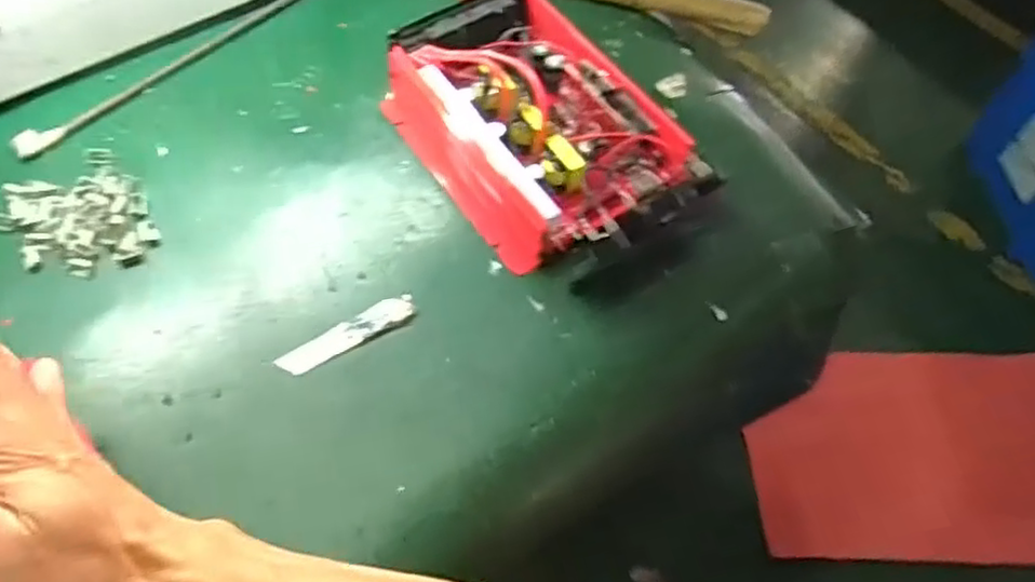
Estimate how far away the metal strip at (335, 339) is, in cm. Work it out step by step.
Endpoints: (278, 368), (413, 300)
Physical span ~ 10.5 cm
Apparent span = sqrt((413 - 278)**2 + (368 - 300)**2) = 151 px
Focal length ~ 740 px
Distance = focal length * physical span / apparent span = 740 * 10.5 / 151 = 51.5 cm
